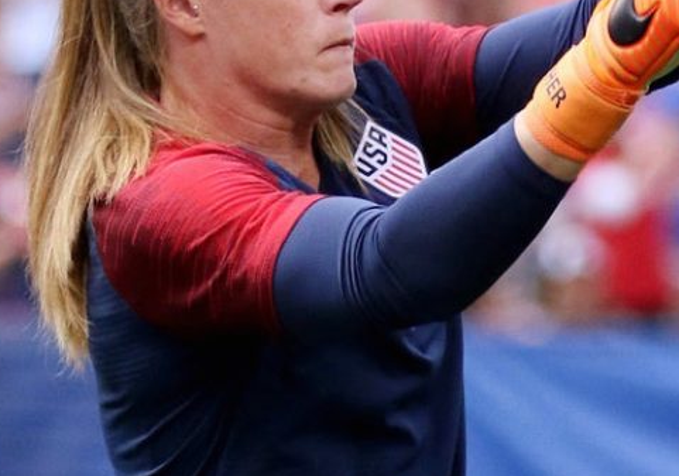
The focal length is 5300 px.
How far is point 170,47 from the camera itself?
655 cm

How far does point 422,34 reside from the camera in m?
7.13

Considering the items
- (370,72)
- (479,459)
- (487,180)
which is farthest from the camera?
(479,459)

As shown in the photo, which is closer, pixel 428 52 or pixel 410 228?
pixel 410 228

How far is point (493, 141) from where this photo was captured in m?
5.72

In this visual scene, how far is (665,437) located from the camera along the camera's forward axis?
19.0m

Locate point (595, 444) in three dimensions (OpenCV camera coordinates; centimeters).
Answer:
(91, 73, 1885)

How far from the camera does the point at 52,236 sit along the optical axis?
6.48 metres

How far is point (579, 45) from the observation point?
19.1ft

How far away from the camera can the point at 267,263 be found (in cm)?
583

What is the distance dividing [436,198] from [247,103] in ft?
2.79

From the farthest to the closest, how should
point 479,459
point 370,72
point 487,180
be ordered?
point 479,459
point 370,72
point 487,180

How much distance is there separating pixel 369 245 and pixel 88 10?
1010 mm

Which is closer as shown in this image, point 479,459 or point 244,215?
point 244,215

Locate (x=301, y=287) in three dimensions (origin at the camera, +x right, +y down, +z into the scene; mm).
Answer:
(-42, 54, 5788)

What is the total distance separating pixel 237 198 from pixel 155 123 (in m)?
0.45

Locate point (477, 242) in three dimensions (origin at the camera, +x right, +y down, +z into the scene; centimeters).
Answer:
(15, 0, 564)

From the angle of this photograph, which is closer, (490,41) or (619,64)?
(619,64)

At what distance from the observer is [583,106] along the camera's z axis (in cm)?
568

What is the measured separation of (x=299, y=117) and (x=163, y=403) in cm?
40

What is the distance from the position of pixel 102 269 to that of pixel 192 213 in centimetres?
40

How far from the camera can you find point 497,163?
223 inches

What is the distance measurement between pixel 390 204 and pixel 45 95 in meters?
0.55
